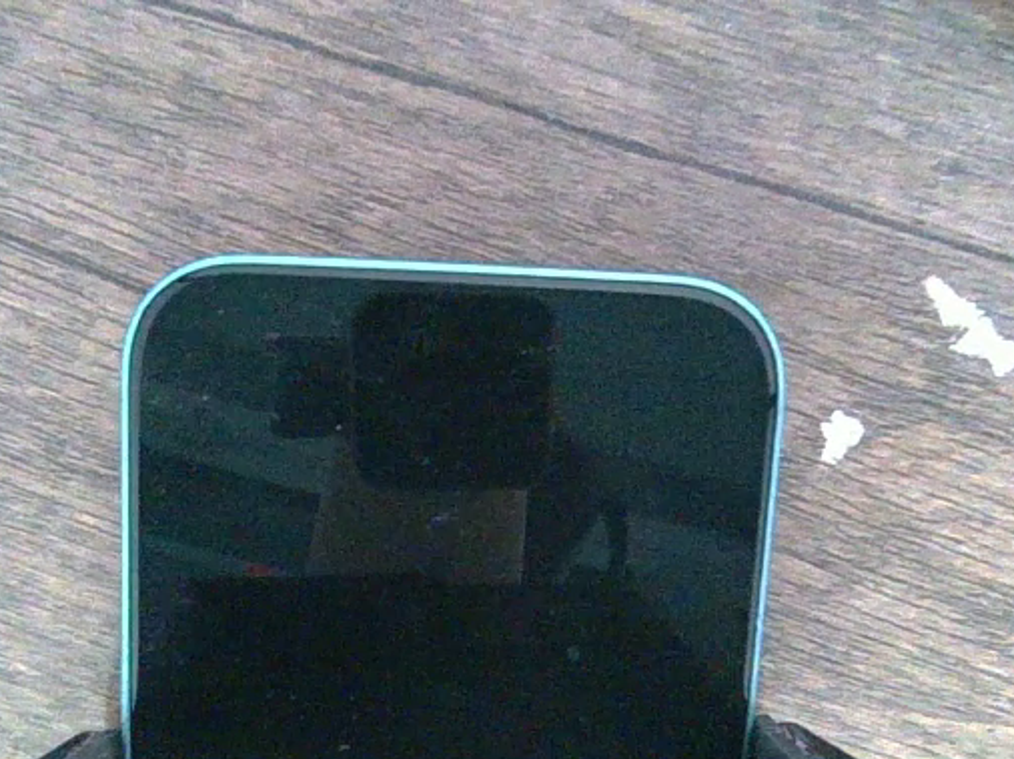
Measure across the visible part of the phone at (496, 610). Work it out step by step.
Real size ≈ 7.2 cm
Endpoints: (125, 608), (762, 612)
Size in the image = √((762 - 125)² + (612 - 608)²) = 637 px
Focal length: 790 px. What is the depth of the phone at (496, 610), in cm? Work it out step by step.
Depth = focal length × real size / size in the image = 790 × 7.2 / 637 = 8.9 cm
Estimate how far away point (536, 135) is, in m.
0.086
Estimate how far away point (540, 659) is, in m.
0.087
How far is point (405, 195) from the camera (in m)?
0.087
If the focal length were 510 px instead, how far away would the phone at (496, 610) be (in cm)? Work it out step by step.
Depth = focal length × real size / size in the image = 510 × 7.2 / 637 = 5.8 cm
